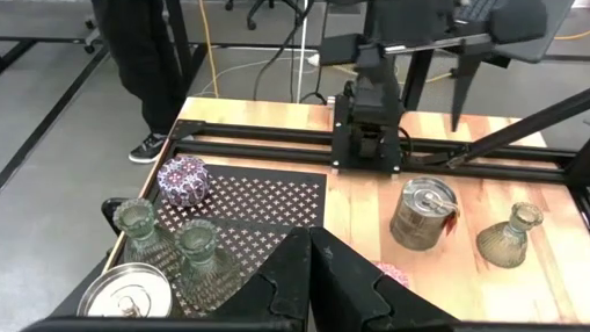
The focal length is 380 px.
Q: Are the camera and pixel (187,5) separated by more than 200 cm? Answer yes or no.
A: Yes
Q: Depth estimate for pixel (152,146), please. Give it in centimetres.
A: About 186 cm
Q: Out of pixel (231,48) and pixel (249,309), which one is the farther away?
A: Pixel (231,48)
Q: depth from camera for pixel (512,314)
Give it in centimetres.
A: About 52 cm
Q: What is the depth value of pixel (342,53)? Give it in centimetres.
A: About 38 cm
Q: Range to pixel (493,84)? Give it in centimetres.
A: About 232 cm
